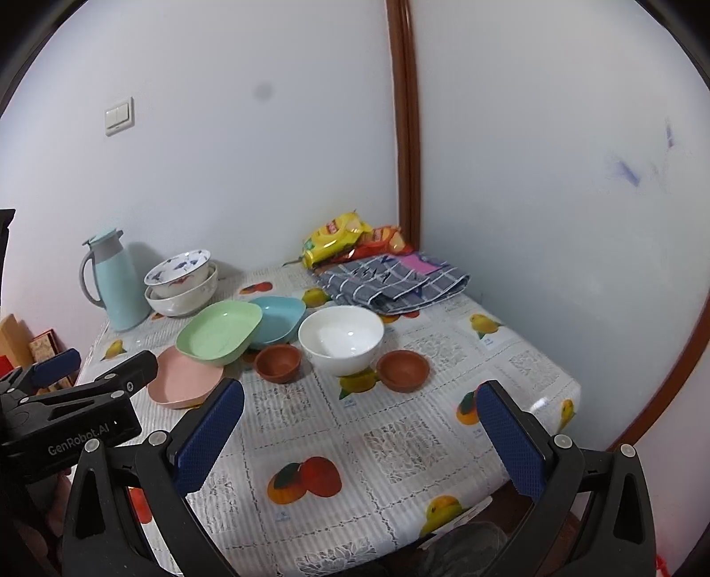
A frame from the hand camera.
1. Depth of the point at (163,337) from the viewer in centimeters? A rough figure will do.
47 cm.
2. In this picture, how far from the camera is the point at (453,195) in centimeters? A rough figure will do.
66 cm.
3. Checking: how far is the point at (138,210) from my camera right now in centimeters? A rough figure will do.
51 cm.
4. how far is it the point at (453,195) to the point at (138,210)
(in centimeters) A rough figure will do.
85 cm.
